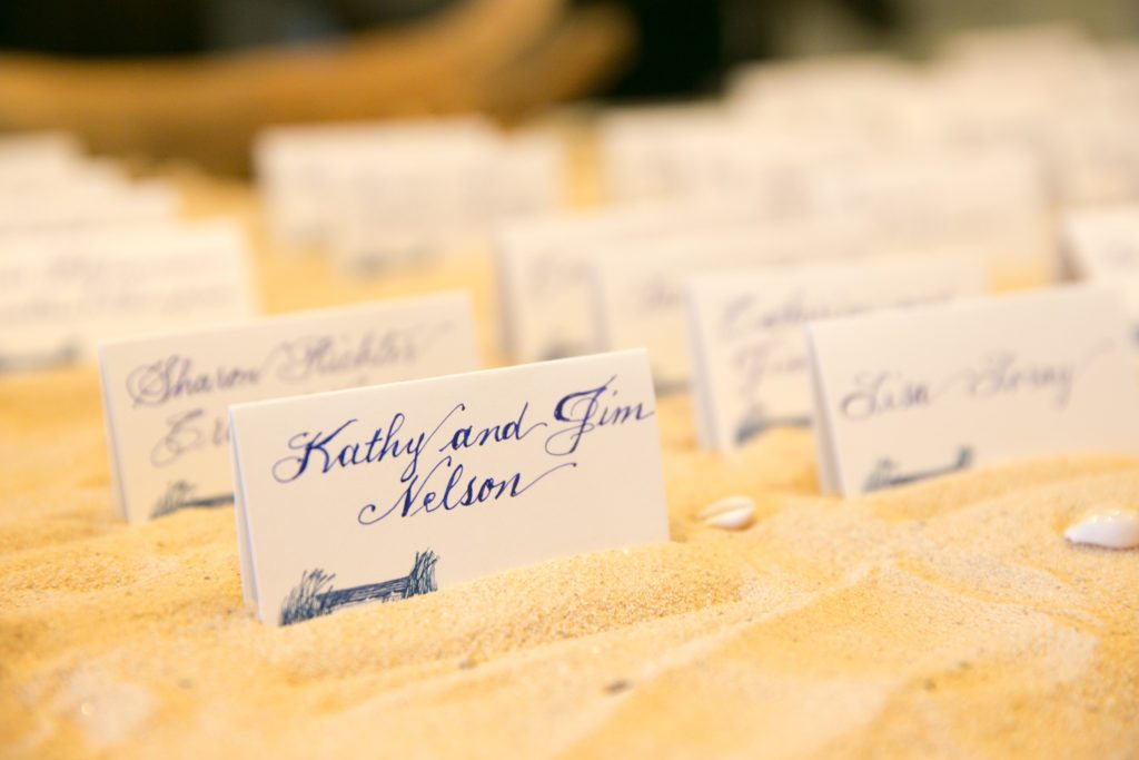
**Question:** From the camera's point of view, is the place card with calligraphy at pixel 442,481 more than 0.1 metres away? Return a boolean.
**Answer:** true

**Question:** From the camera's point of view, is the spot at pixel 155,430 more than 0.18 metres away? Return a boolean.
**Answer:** true

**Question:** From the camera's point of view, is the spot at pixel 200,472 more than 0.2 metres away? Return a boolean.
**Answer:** true

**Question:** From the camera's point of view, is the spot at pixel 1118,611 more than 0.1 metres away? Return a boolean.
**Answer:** true

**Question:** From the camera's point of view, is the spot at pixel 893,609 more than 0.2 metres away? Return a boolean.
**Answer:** true

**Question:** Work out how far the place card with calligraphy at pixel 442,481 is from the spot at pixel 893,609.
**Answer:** Approximately 9.5 centimetres.

